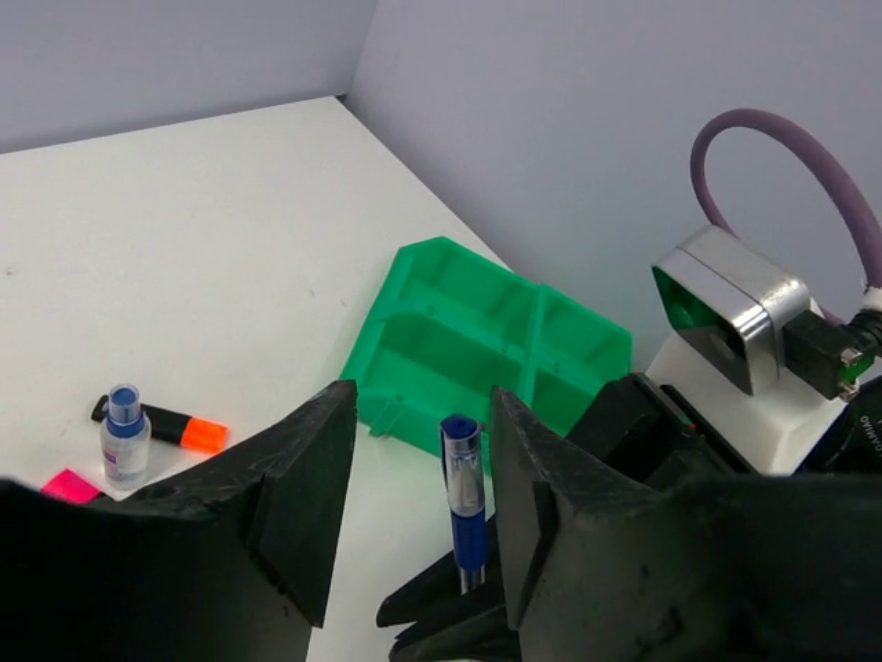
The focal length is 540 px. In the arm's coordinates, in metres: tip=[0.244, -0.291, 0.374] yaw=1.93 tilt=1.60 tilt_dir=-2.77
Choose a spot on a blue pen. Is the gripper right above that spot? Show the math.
Blue pen: at (460, 433)
Spot straight below the gripper: (232, 646)
Gap right in the picture ≈ 0.009 m
Gap up in the picture ≈ -0.014 m (as if seen from straight overhead; perspective puts the point's pixel above the landing spot)
Picture right, in the arm's axes = (cos(yaw), sin(yaw)) = (cos(1.93), sin(1.93)) = (-0.352, 0.936)
Picture up, in the arm's axes = (-sin(yaw), cos(yaw)) = (-0.936, -0.352)
Move = gap right · picture right + gap up · picture up = 0.009 · (-0.352, 0.936) + (-0.014) · (-0.936, -0.352) = (0.010, 0.013) m
Target = tip + move = (0.244, -0.291) + (0.010, 0.013) = (0.254, -0.278) m
Length of the move = √(0.010² + 0.013²) = 0.016 m
Lined up (within 0.02 m)? 0.016 < 0.02, so yes
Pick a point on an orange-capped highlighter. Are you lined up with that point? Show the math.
Orange-capped highlighter: at (195, 433)
Spot straight below the gripper: (232, 646)
Gap right in the picture ≈ -0.072 m
Gap up in the picture ≈ 0.150 m
Picture right, in the arm's axes = (cos(yaw), sin(yaw)) = (cos(1.93), sin(1.93)) = (-0.352, 0.936)
Picture up, in the arm's axes = (-sin(yaw), cos(yaw)) = (-0.936, -0.352)
Move = gap right · picture right + gap up · picture up = -0.072 · (-0.352, 0.936) + 0.150 · (-0.936, -0.352) = (-0.115, -0.120) m
Target = tip + move = (0.244, -0.291) + (-0.115, -0.120) = (0.129, -0.411) m
Length of the move = √((-0.115)² + (-0.120)²) = 0.166 m
Lined up (within 0.02 m)? 0.166 ≥ 0.02, so no
